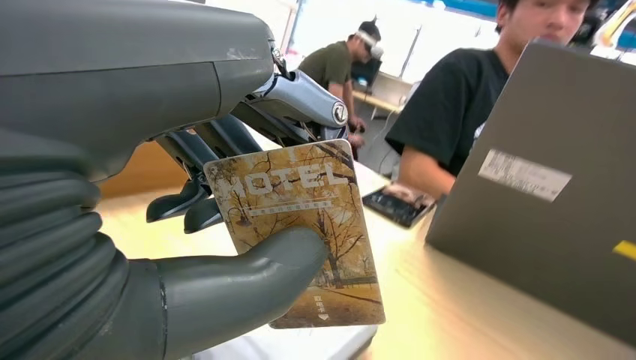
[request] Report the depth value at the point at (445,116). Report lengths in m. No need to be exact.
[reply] 0.71m
